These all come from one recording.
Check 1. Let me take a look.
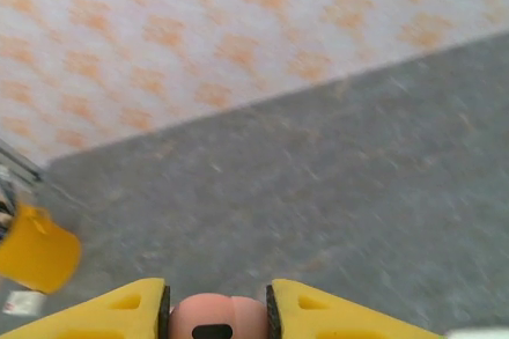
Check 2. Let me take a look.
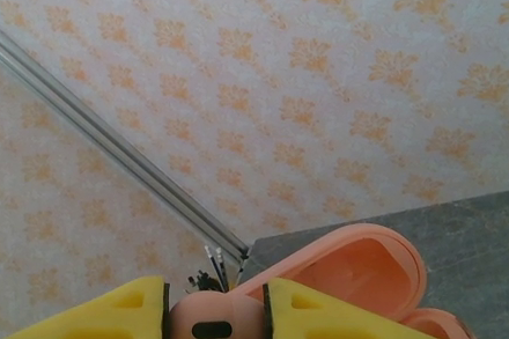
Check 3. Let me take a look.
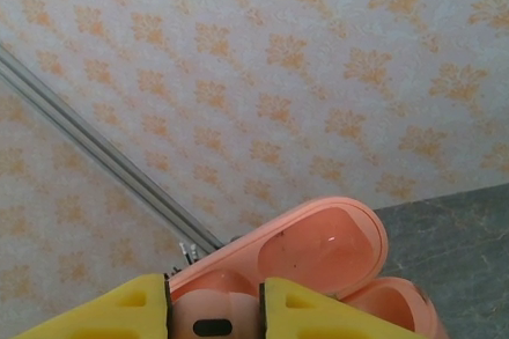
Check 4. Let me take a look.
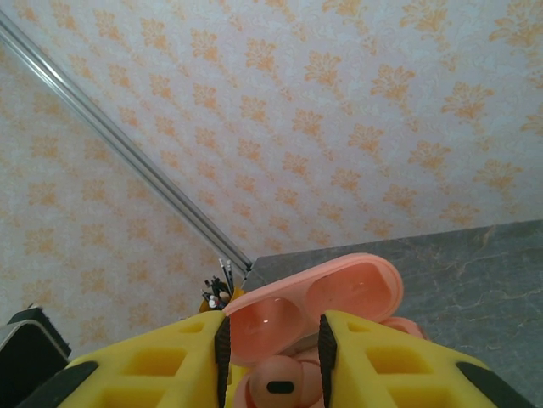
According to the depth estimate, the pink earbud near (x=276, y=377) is 10.1 centimetres from the camera.
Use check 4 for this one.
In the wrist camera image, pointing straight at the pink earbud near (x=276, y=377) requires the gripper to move down.
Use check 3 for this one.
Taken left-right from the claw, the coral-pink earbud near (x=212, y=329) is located 0.2 centimetres left.
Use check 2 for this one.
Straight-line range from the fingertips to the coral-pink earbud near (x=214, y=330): 1.1 centimetres.
